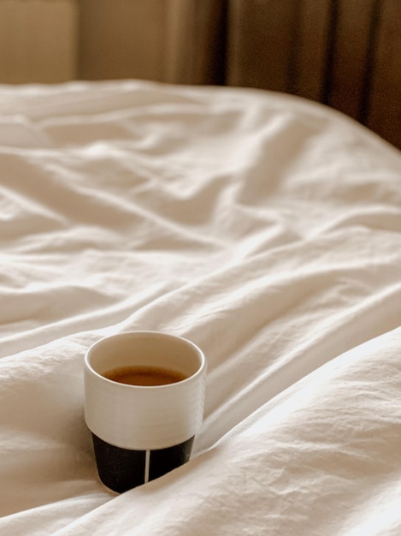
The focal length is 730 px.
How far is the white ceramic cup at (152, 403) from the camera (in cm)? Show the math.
Endpoints: (128, 332), (128, 491)
Actual span ≈ 10.2 cm
Span in pixels = 491 - 332 = 159 px
Distance = focal length * actual span / span in pixels = 730 * 10.2 / 159 = 46.8 cm
